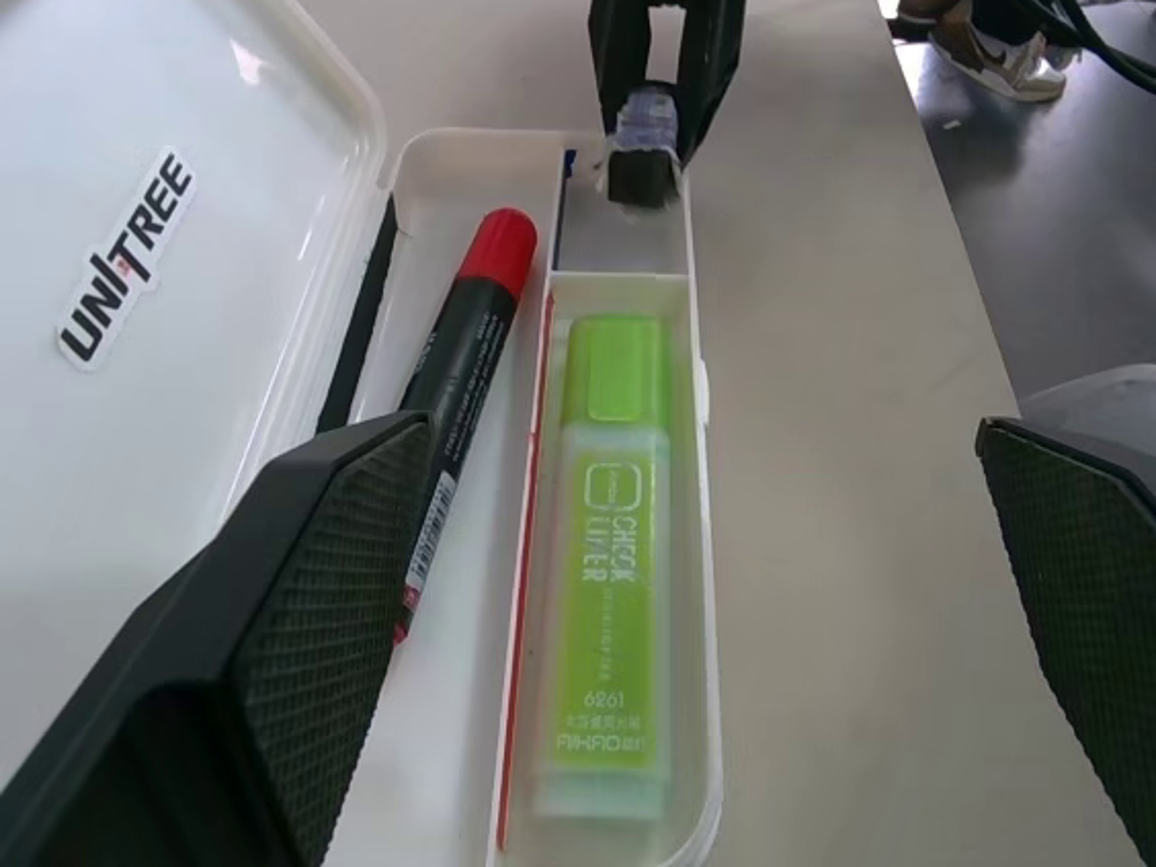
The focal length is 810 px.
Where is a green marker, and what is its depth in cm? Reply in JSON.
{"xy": [603, 763], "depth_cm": 14.2}
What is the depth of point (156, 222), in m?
0.153
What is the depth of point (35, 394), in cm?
12.3
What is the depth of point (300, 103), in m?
0.203
